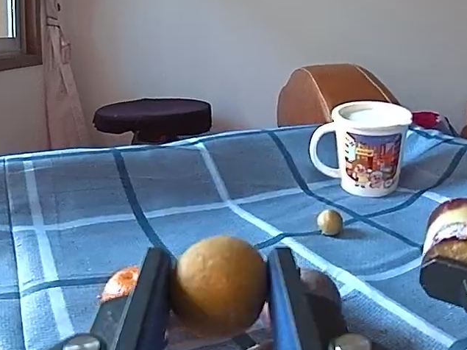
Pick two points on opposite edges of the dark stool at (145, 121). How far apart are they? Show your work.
True span ≈ 59.4 cm
Opposite edges: (93, 121), (212, 121)
Span in pixels = 212 - 93 = 119 px
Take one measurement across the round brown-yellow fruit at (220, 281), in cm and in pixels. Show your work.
True span ≈ 2.6 cm
Opposite edges: (220, 236), (220, 337)
Span in pixels = 337 - 236 = 101 px
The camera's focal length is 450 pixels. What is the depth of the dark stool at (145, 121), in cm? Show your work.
Depth = focal length * true span / span in pixels = 450 * 59.4 / 119 = 224.6 cm
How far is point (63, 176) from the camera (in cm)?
47.3
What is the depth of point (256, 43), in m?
2.56
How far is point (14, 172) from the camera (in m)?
0.46
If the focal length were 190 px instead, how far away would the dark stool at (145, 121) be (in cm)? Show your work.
Depth = focal length * true span / span in pixels = 190 * 59.4 / 119 = 94.8 cm
